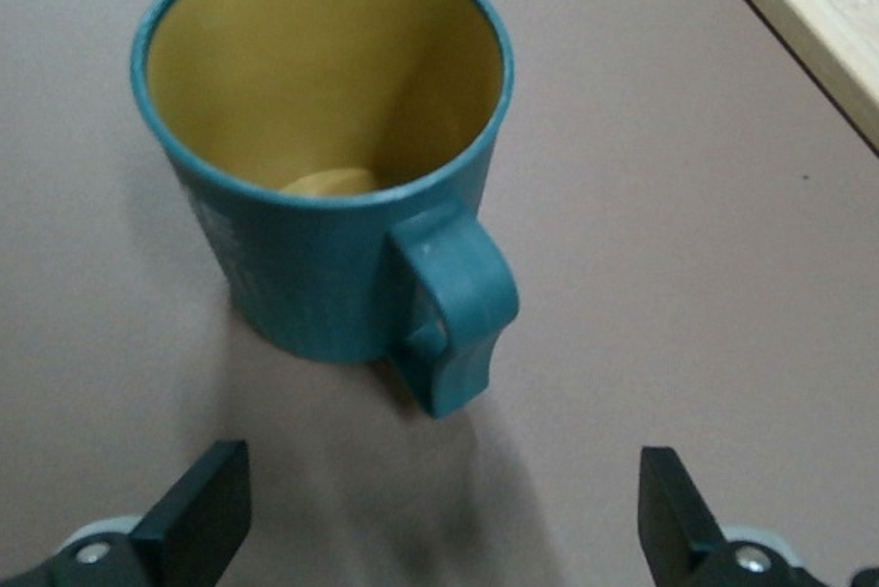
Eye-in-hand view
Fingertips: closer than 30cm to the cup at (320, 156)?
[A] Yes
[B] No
[A] Yes
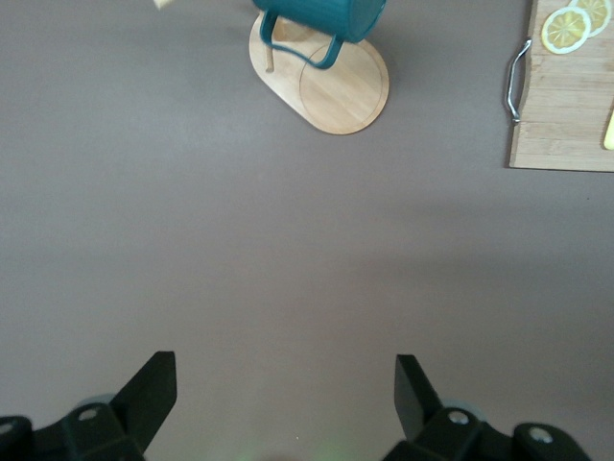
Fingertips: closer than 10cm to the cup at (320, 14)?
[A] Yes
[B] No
[B] No
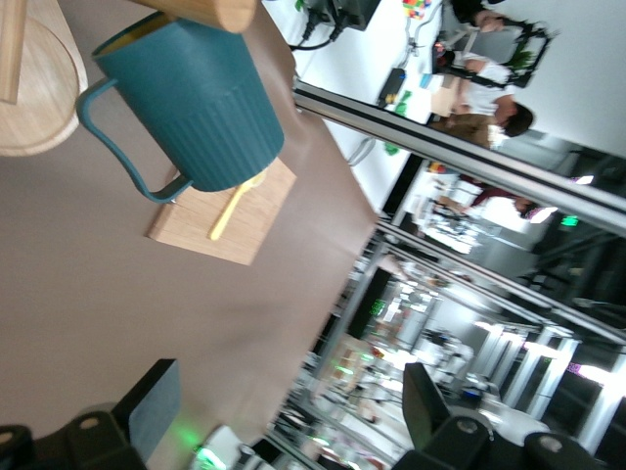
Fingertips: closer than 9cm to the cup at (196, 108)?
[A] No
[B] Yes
[A] No
